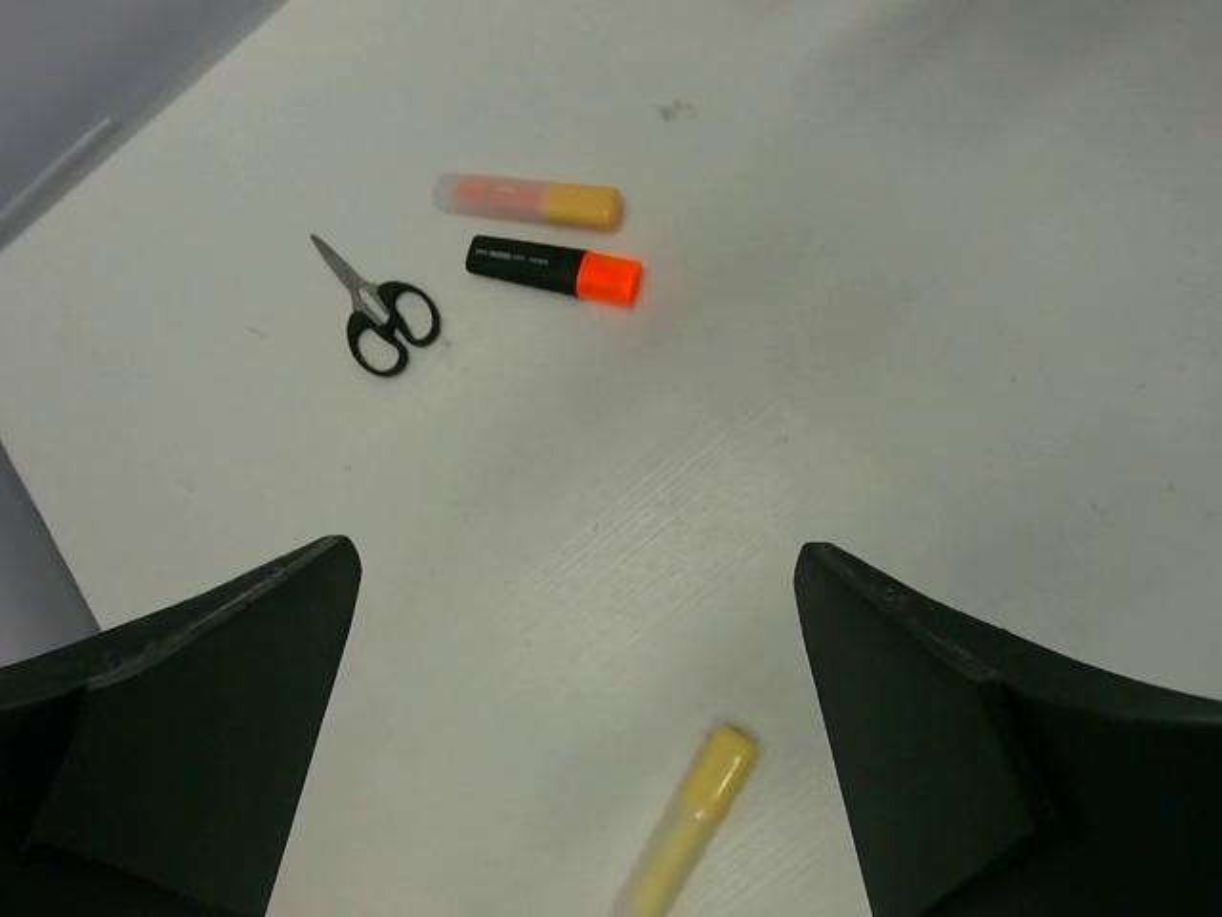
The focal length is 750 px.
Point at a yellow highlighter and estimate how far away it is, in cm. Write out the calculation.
Pixel: (722, 765)
Opposite edges: (665, 815), (707, 839)
Span in pixels = sqrt((707 - 665)^2 + (839 - 815)^2) = 48 px
Actual span: about 2.3 cm
Distance = focal length * actual span / span in pixels = 750 * 2.3 / 48 = 35.9 cm
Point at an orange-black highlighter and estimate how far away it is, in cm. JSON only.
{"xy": [575, 272], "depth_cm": 42.4}
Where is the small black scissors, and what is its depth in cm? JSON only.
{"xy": [375, 304], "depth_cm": 46.3}
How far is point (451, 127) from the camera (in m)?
0.473
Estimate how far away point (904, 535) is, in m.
0.380
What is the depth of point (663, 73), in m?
0.448
